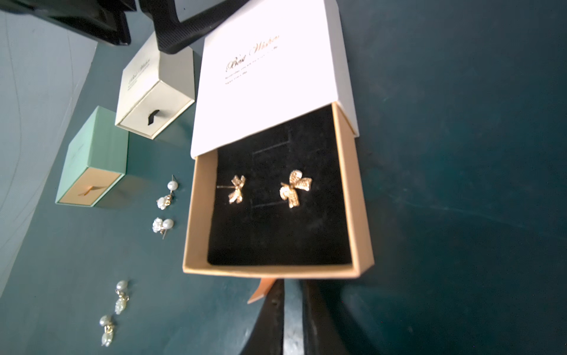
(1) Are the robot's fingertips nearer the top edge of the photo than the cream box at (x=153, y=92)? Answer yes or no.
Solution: No.
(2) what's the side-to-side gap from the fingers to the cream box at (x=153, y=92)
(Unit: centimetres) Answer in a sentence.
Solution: Lining my fingers up with the cream box at (x=153, y=92) takes a sideways move of 12.9 cm to the left.
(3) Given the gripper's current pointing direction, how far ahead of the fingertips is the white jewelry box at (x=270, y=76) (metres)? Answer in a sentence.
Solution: The axial distance from the jaws to the white jewelry box at (x=270, y=76) is 0.054 m.
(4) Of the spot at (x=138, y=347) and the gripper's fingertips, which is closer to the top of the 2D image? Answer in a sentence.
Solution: The gripper's fingertips are nearer the top of the 2D image than the spot at (x=138, y=347).
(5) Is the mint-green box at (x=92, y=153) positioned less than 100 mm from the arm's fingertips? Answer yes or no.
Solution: No.
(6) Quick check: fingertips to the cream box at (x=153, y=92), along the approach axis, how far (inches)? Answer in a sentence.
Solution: To be level with the cream box at (x=153, y=92), the gripper must still advance 5.6 in.
